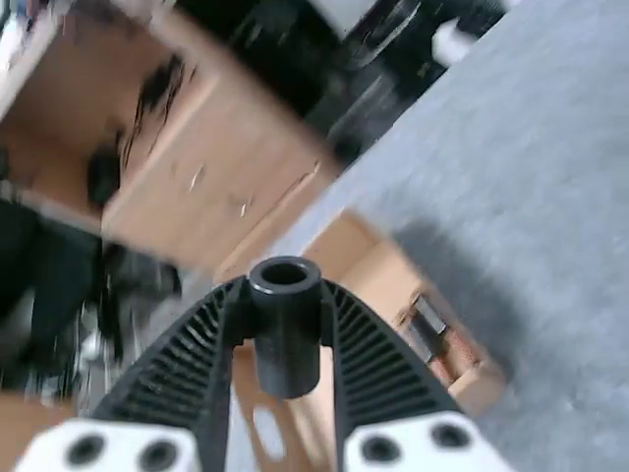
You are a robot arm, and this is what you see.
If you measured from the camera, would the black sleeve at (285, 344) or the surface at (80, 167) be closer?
Comparing the black sleeve at (285, 344) with the surface at (80, 167), the nearer to the camera is the black sleeve at (285, 344).
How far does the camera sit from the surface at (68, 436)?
The surface at (68, 436) appears at a camera distance of 7.6 cm.
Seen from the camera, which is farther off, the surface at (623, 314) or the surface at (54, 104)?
Out of the surface at (623, 314) and the surface at (54, 104), the one further from the camera is the surface at (54, 104).
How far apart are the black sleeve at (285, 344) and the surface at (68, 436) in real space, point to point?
The black sleeve at (285, 344) and the surface at (68, 436) sit about 6.0 cm from each other.
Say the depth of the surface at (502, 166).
From the look of it, the surface at (502, 166) is 36.5 cm from the camera.
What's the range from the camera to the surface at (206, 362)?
The estimated depth of the surface at (206, 362) from the camera is 9.7 cm.
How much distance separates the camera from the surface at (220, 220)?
The estimated depth of the surface at (220, 220) from the camera is 129.6 cm.
